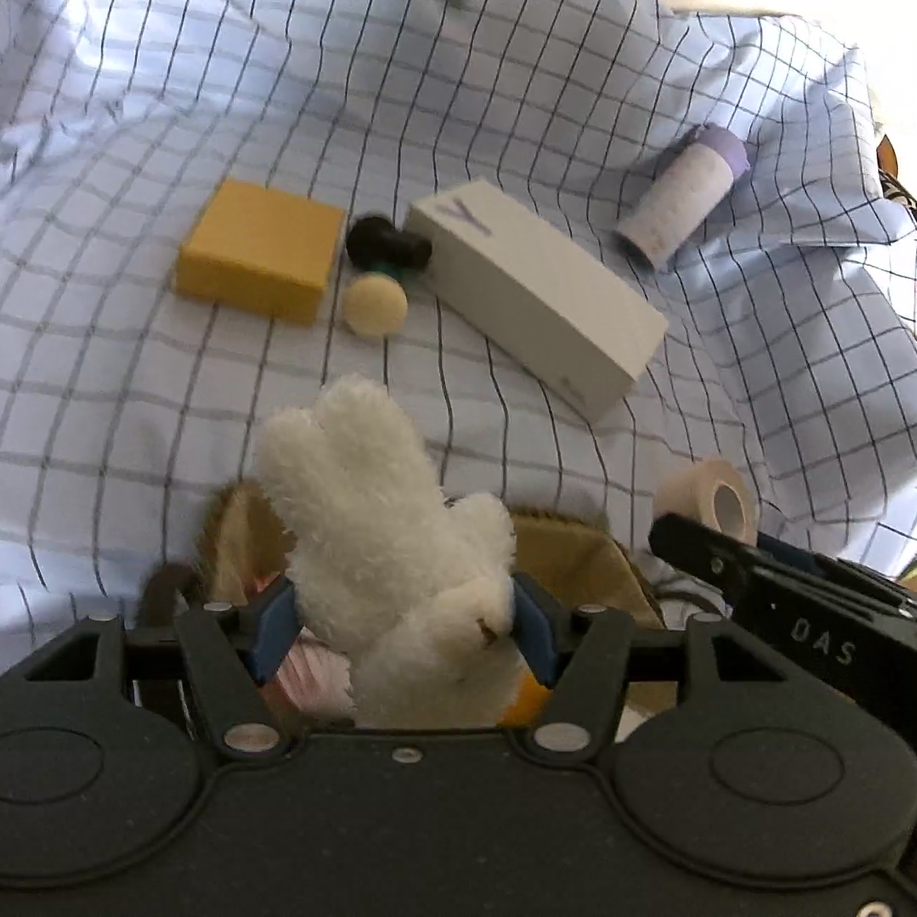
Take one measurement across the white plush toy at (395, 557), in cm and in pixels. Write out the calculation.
Real span: about 6.6 cm
Endpoints: (295, 588), (513, 522)
Apparent span = sqrt((513 - 295)^2 + (588 - 522)^2) = 228 px
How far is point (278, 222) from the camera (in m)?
0.289
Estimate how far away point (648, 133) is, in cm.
42.9
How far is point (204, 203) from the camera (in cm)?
32.5
